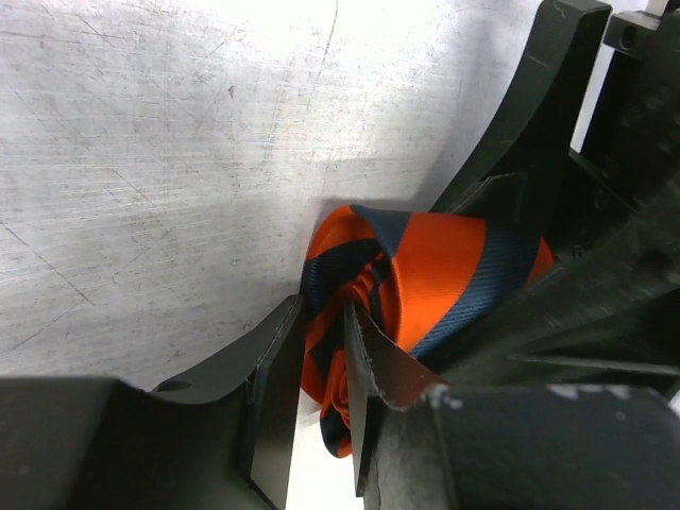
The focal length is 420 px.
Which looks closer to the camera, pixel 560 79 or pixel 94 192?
pixel 94 192

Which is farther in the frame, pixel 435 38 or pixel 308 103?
pixel 435 38

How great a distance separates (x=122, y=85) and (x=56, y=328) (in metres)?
0.062

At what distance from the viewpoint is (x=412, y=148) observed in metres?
0.163

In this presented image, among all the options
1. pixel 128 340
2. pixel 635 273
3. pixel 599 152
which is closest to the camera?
pixel 635 273

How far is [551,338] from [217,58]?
0.118 metres

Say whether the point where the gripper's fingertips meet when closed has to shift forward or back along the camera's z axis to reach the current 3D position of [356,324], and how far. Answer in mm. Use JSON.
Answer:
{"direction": "back", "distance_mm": 36}

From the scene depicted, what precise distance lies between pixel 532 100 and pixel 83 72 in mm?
129

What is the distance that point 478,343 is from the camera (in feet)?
0.407

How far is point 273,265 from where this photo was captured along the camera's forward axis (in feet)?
0.462

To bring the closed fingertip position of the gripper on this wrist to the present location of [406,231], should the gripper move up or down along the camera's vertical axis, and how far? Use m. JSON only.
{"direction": "up", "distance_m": 0.026}

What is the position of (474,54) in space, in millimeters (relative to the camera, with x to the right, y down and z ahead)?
(55, -83, 167)

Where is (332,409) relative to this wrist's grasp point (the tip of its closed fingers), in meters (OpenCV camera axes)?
(0.003, 0.038, 0.003)

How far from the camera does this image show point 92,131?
0.094 m

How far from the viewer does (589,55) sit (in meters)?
0.128

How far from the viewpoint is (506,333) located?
119 millimetres

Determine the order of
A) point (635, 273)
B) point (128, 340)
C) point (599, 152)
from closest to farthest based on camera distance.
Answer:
point (635, 273) → point (128, 340) → point (599, 152)

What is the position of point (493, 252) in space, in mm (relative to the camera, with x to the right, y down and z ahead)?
(51, -2, 137)

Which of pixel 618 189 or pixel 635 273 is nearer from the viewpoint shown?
pixel 635 273

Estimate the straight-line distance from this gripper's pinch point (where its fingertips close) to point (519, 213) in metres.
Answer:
0.084

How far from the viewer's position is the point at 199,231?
4.70 inches

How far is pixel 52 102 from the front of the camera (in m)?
0.088

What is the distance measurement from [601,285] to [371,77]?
94mm

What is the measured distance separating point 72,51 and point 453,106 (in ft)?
0.438

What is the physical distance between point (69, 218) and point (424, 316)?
0.096 meters

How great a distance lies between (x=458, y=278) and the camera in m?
0.127

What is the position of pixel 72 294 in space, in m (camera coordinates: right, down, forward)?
(-0.067, 0.009, 0.104)
